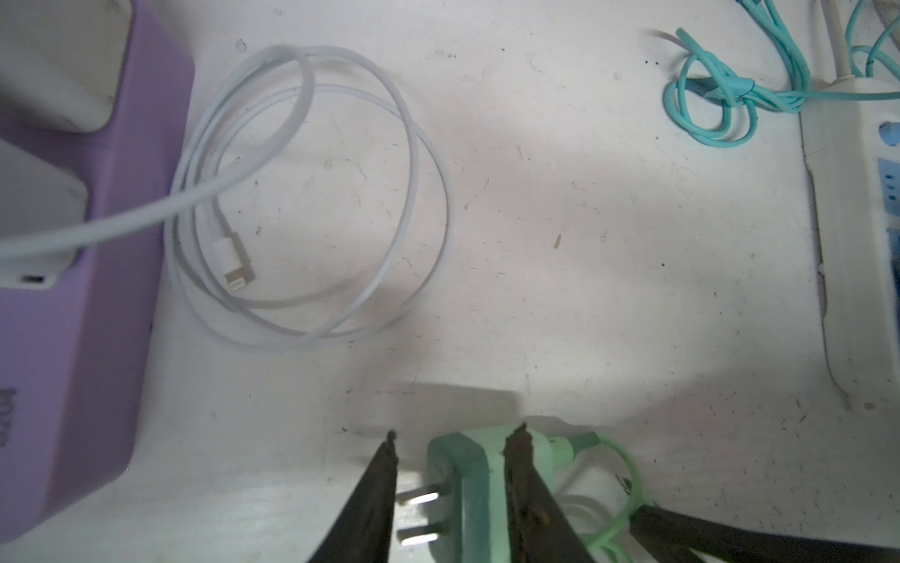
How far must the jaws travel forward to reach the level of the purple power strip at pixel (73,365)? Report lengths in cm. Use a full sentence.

Counting only the direction the gripper points, the purple power strip at pixel (73,365) is ahead of the jaw tips by 0.8cm.

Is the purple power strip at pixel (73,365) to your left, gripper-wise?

Yep.

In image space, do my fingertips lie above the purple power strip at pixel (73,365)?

Nope.

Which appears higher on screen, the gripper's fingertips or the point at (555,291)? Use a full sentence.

In the photo, the point at (555,291) appears higher than the gripper's fingertips.

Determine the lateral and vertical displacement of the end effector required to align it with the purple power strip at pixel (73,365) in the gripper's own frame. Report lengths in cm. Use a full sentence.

To center the purple power strip at pixel (73,365) on the tool axis, the gripper moves 10.4cm to the left and 2.7cm up.

